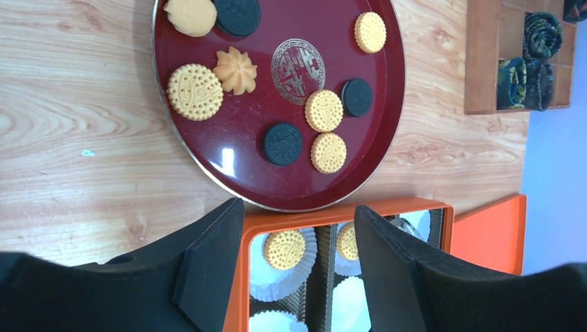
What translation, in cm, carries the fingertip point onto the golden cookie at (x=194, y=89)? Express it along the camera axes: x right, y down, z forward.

(-9.0, -8.8, 11.1)

